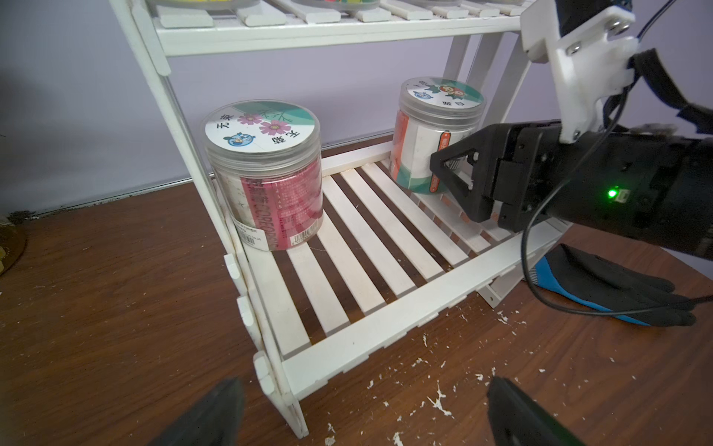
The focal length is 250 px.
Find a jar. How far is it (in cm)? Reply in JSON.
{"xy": [263, 149], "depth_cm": 16.0}
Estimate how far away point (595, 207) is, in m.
0.15
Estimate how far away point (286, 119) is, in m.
0.18
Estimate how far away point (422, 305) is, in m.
0.18
